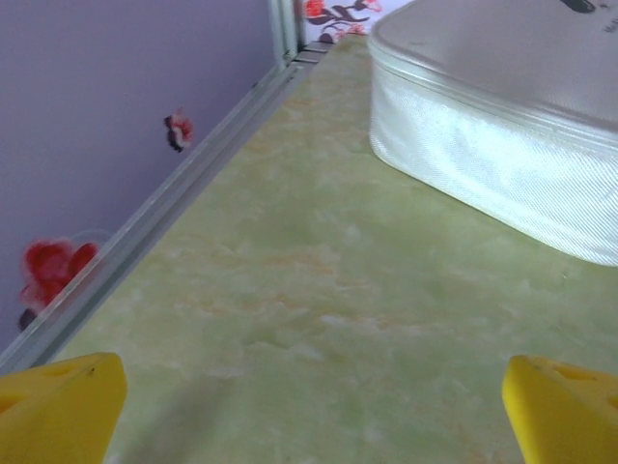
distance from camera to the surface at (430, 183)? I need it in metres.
around 0.290 metres

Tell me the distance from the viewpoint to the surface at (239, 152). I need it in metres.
around 0.346 metres

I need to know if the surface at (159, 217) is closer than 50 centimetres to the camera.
yes

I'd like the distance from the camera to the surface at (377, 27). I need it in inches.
around 10.6 inches

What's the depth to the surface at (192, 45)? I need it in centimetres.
around 37.1 centimetres

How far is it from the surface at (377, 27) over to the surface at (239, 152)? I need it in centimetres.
around 15.4 centimetres

